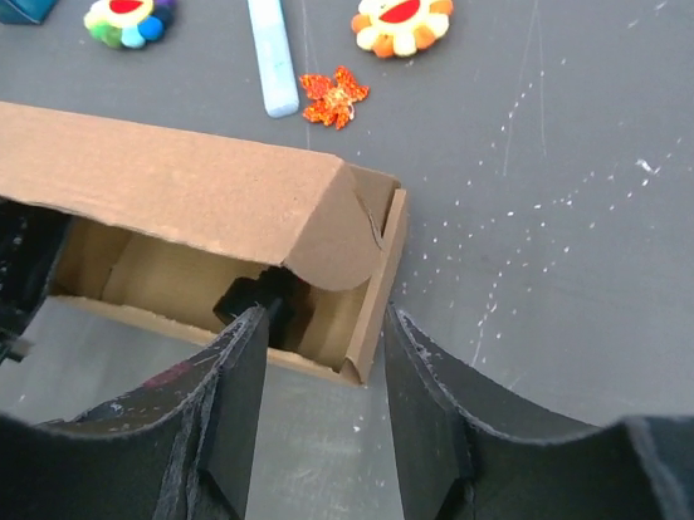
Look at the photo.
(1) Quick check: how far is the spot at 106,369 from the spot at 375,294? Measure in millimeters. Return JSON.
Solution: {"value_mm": 177}
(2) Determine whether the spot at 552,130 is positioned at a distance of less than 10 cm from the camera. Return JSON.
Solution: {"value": false}
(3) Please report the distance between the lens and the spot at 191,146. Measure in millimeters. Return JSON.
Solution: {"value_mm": 174}
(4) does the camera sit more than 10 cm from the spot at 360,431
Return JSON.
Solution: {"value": true}
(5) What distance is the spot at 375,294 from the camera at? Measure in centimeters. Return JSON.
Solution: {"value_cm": 23.6}
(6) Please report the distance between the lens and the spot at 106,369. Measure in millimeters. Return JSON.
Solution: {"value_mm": 295}
